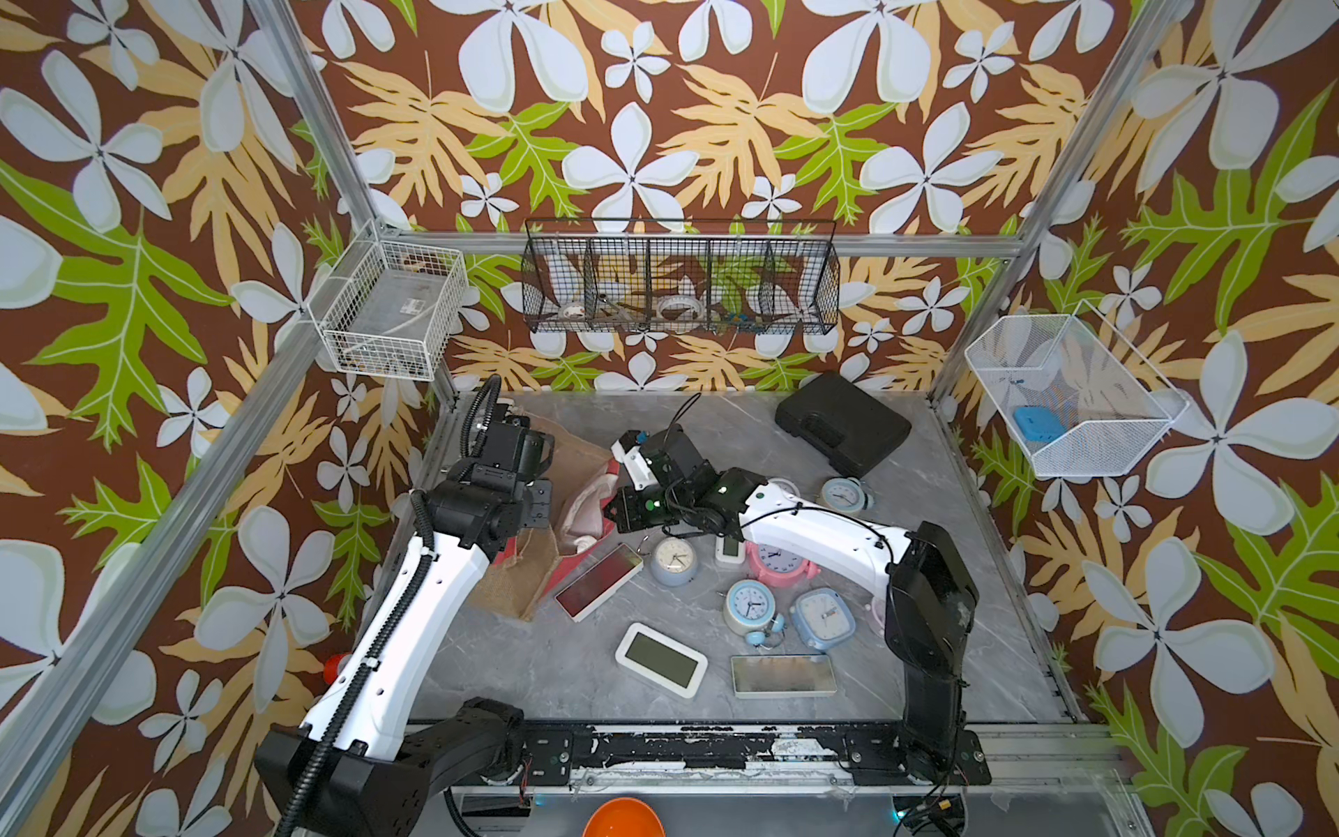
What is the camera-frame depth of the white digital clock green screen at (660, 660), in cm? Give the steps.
Real size ≈ 14.2 cm
Opposite edges: (620, 638), (700, 681)
Apparent size = √((700 − 620)² + (681 − 638)²) = 91 px
Focal length ≈ 510 px
Distance from the camera = focal length × real size / apparent size = 510 × 14.2 / 91 = 79.6 cm
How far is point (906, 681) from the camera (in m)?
0.59
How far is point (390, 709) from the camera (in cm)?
40.3
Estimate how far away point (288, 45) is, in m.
0.70
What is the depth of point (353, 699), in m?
0.40
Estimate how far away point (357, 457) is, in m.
0.91
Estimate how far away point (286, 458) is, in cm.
72.7
